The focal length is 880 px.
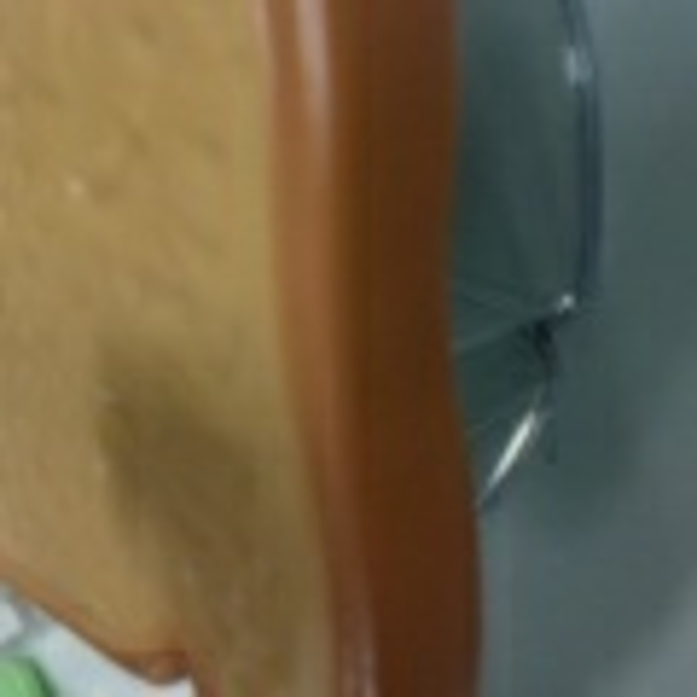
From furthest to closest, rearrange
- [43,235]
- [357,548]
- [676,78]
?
[676,78] > [43,235] > [357,548]

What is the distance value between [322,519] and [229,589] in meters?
0.02

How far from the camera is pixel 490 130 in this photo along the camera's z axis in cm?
16.9

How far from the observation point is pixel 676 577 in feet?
0.55

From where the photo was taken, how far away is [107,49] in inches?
2.67

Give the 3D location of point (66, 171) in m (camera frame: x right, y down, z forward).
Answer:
(-0.027, -0.018, 0.077)

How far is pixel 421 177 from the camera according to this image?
0.06m

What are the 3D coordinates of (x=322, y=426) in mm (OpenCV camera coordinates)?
(-4, 4, 61)

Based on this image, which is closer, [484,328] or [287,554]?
[287,554]

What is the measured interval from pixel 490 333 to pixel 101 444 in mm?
93

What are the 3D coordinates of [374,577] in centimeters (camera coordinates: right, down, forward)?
(0.0, 1.4, 6.3)

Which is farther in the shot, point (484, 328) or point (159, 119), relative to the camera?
point (484, 328)

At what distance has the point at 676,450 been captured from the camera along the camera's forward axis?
16.3cm

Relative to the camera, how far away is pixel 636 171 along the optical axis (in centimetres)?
15.6

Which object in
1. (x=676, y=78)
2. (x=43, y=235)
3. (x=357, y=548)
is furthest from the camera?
(x=676, y=78)

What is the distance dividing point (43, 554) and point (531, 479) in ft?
0.35

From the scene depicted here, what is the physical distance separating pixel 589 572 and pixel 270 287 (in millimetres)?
136

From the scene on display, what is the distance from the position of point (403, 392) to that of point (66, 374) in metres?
0.04

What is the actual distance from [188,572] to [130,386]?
18 mm

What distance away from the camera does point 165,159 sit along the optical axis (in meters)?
0.07

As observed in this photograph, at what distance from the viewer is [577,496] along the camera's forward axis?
0.18 metres

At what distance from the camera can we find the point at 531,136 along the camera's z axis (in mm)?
165
